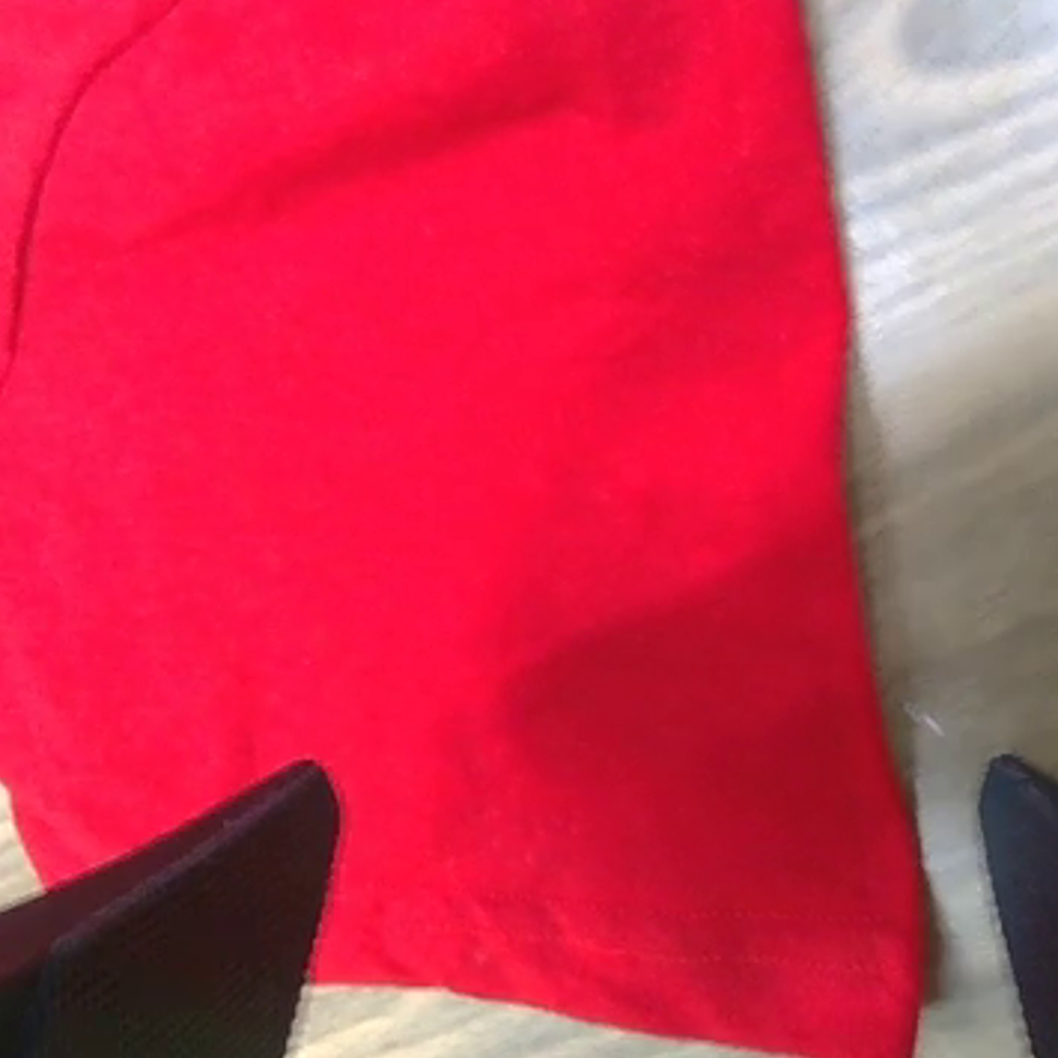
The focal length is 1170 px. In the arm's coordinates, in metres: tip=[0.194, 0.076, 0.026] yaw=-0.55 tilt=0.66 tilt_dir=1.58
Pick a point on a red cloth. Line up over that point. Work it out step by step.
Red cloth: pixel (290, 329)
Going straight down, the gripper lands at: (702, 739)
Error right in the image ≈ -0.063 m
Error up in the image ≈ 0.054 m
Image right, in the arm's axes = (cos(yaw), sin(yaw)) = (cos(-0.55), sin(-0.55)) = (0.853, -0.523)
Image up, in the arm's axes = (-sin(yaw), cos(yaw)) = (0.523, 0.853)
Move = error right × image right + error up × image up = -0.063 × (0.853, -0.523) + 0.054 × (0.523, 0.853) = (-0.025, 0.079) m
New position = tip + move = (0.194, 0.076) + (-0.025, 0.079) = (0.169, 0.155) m
Distance to move = √((-0.025)² + 0.079²) = 0.083 m
Lined up before the move (within 0.02 m)? 0.083 ≥ 0.02, so no
